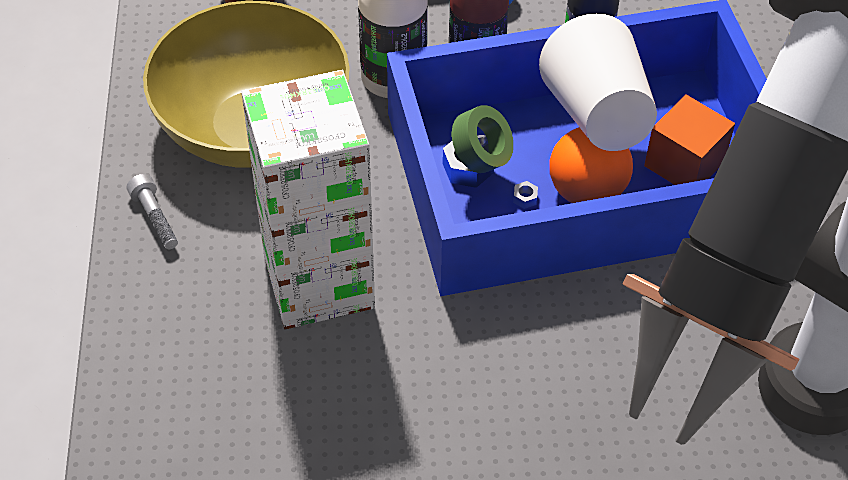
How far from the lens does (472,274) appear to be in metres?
1.123

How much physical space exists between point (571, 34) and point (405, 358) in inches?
11.43

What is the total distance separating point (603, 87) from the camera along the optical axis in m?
1.094

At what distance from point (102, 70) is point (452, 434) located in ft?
5.306

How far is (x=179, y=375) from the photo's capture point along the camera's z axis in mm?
1091

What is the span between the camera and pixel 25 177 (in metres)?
2.357

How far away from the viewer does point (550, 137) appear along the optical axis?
4.049 feet

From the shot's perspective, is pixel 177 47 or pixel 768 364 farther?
pixel 177 47

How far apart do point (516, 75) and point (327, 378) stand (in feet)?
1.065

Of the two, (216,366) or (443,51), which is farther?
(443,51)

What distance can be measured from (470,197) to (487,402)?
0.642 feet

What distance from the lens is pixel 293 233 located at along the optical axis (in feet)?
3.357

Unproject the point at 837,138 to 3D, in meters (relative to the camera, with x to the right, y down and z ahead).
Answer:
(0.187, -0.046, 0.645)

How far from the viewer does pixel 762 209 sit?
648mm

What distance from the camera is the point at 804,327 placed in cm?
102.1

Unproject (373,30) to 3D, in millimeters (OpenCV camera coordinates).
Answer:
(-43, -176, 1203)

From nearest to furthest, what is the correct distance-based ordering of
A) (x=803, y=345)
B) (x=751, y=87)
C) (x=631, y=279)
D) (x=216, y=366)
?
1. (x=631, y=279)
2. (x=803, y=345)
3. (x=216, y=366)
4. (x=751, y=87)

